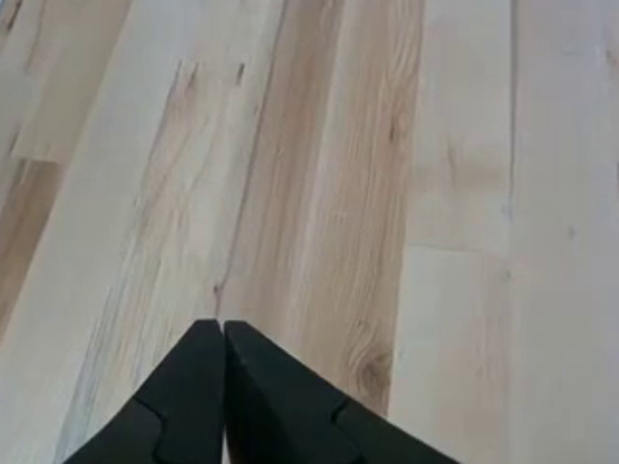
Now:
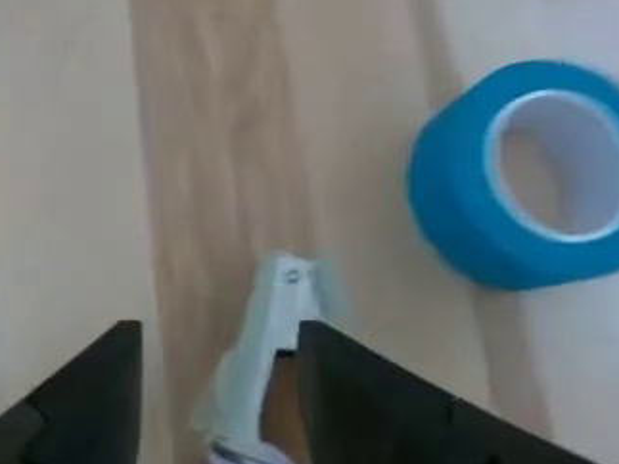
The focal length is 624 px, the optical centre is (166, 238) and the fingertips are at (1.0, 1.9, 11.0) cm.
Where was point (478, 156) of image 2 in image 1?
out of view
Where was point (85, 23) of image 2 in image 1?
[585, 226]
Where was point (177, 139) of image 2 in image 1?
out of view
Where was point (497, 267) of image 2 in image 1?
out of view
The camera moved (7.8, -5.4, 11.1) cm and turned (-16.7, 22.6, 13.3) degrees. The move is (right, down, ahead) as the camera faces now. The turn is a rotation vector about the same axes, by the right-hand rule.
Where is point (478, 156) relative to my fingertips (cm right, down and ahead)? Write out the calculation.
Match in image 1: out of view, so can't triangulate
Depth ≈ 16.3 cm
Right of the camera = (x − centre x) × depth ÷ focal length = (478 − 166) × 16.3 ÷ 624 = 8.2 cm
Down from the camera = (y − centre y) × depth ÷ focal length = (156 − 238) × 16.3 ÷ 624 = -2.1 cm
Offset = (right, down, depth) − fingertips = (8.2, -2.1, 16.3) − (1.0, 1.9, 11.0) = (7.2, -4.0, 5.3) cm
Would the fingertips close on that exact spot? no
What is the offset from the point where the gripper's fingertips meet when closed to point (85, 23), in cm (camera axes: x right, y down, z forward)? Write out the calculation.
Match in image 1: (585, 226)
Lens distortion: small
Without the rotation = (585, 226) rotated by (16.7, -22.6, -13.3) degrees = (274, -8)
Parallax in x = 274 − 85 = 189 px
Pixels from centre = 274 − 166 = 108 px
Depth = (focal length × move right − pixels from centre × move ahead) ÷ parallax = (624 × 7.8 − 108 × 11.1) ÷ 189 = (4867.2 − 1198.8) ÷ 189 = 3668.4 ÷ 189 = 19.4 cm
Right of the camera = (x − centre x) × depth ÷ focal length = (85 − 166) × 19.4 ÷ 624 = -2.5 cm
Down from the camera = (y − centre y) × depth ÷ focal length = (23 − 238) × 19.4 ÷ 624 = -6.7 cm
Offset = (right, down, depth) − fingertips = (-2.5, -6.7, 19.4) − (1.0, 1.9, 11.0) = (-3.5, -8.6, 8.4) cm
Would the fingertips close on that exact spot? no
